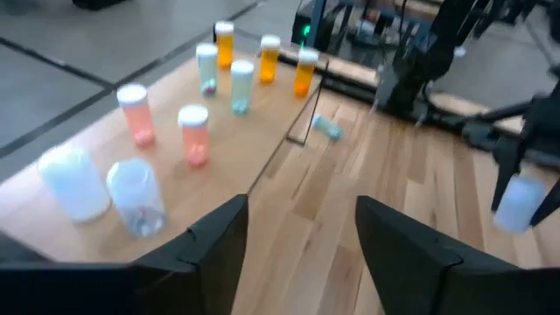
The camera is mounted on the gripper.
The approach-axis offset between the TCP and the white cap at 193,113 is 0.16 meters.
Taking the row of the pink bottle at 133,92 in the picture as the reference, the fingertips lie below it.
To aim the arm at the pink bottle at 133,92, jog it 0.15 meters left and 0.02 meters up.
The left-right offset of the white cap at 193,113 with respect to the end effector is 0.09 meters left.
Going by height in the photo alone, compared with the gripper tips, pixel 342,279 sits lower.
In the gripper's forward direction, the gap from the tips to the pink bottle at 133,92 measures 0.18 meters.
